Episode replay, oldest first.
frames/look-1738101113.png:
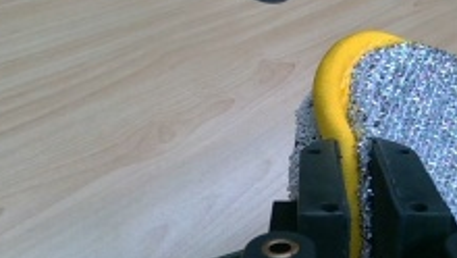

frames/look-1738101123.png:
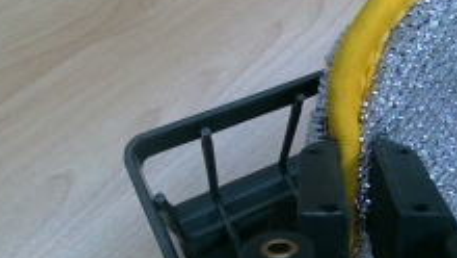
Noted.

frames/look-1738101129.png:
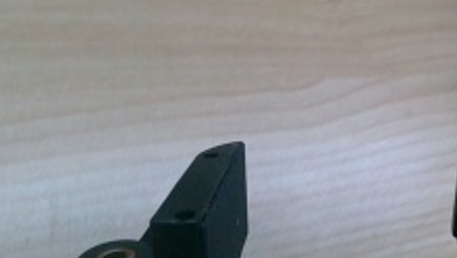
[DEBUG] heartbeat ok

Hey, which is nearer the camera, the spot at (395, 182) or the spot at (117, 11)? The spot at (395, 182) sits closer.
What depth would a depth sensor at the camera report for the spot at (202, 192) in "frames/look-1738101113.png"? I'd say 0.302 m.
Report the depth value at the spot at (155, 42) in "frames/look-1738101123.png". It's roughly 0.250 m from the lens.
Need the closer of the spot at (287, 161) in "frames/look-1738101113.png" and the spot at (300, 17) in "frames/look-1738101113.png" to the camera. The spot at (287, 161) in "frames/look-1738101113.png" sits closer.
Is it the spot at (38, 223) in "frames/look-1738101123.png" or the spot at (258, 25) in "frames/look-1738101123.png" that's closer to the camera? The spot at (38, 223) in "frames/look-1738101123.png" is closer.
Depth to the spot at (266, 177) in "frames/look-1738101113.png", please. I'd estimate 0.313 m.
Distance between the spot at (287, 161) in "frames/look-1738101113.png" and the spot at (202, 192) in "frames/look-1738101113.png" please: Around 0.065 m.
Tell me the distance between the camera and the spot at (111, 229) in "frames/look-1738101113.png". About 0.282 m.
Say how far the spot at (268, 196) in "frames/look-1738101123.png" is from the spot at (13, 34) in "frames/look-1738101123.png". Around 0.164 m.
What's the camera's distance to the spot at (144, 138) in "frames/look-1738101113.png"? 0.321 m or so.
